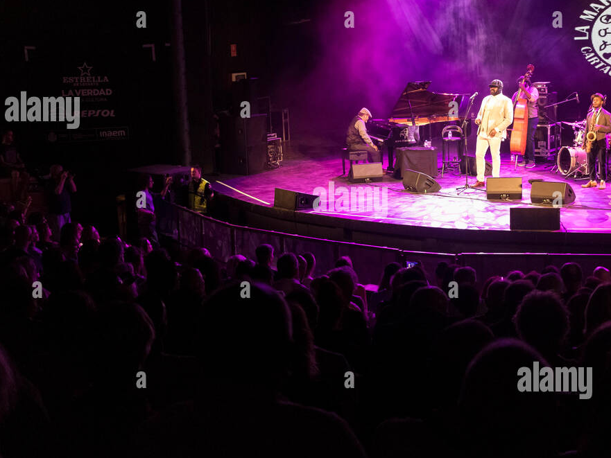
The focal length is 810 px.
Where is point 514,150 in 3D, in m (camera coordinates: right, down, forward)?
(4.20, -1.59, 16.16)

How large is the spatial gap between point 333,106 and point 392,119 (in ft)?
14.1

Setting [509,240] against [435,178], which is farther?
[435,178]

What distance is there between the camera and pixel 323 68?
19.6m

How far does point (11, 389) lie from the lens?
215 cm

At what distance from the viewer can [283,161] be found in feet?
60.0

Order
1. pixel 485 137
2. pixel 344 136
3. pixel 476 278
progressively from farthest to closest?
pixel 344 136, pixel 485 137, pixel 476 278

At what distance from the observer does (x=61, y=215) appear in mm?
12687

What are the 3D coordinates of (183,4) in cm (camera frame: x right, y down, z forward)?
(-242, -447, 1637)

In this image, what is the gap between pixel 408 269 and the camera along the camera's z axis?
5.94 metres

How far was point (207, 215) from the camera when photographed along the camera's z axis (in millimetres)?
12832

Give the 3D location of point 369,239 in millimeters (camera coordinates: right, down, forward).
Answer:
(936, 152, 11880)

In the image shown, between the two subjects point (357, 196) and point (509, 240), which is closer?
point (509, 240)

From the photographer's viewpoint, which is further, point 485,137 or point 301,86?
point 301,86

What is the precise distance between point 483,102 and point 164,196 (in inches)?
215

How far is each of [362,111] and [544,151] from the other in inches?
149

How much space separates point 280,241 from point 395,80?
10.7 meters

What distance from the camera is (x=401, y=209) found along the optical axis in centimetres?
1256

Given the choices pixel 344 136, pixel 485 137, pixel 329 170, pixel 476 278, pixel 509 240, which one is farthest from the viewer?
pixel 344 136

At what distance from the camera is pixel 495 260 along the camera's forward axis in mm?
8502

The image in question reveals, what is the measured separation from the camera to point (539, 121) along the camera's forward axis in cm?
1630

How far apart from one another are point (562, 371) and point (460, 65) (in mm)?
16018

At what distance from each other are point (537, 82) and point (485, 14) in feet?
7.15
